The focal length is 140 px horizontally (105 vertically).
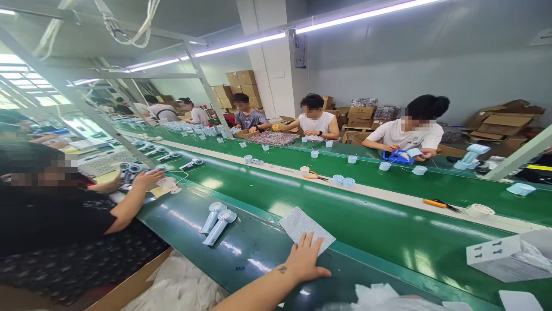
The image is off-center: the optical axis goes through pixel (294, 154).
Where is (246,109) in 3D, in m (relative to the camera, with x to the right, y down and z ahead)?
(-0.679, -0.853, 1.928)

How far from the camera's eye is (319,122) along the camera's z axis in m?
1.421

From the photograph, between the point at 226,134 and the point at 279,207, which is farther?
the point at 226,134

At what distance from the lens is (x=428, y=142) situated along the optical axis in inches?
40.20

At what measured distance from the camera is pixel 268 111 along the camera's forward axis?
4011 mm

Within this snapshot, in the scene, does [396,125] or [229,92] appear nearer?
[396,125]

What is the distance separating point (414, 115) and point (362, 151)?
0.495 m

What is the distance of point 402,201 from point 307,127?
1178mm

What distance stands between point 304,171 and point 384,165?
1.732 ft

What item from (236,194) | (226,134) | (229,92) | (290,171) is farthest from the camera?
(229,92)

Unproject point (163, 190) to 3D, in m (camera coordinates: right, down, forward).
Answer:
(-0.809, 0.284, 0.841)

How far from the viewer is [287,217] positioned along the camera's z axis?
0.595 m

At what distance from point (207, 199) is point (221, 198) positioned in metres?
0.118

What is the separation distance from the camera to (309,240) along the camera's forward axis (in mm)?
435

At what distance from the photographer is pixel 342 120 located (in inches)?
149.80

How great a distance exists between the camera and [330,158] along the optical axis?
1.063 metres

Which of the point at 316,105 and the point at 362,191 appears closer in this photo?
the point at 362,191

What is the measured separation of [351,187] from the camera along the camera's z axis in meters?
0.715

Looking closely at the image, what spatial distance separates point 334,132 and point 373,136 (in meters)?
0.349

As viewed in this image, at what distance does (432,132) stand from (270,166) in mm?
1189

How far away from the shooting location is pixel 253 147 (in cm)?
130.6

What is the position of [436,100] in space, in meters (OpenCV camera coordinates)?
(0.883, -0.453, 0.849)

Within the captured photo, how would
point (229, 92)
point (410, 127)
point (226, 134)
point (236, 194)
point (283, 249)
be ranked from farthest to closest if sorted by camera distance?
point (229, 92) → point (226, 134) → point (410, 127) → point (236, 194) → point (283, 249)
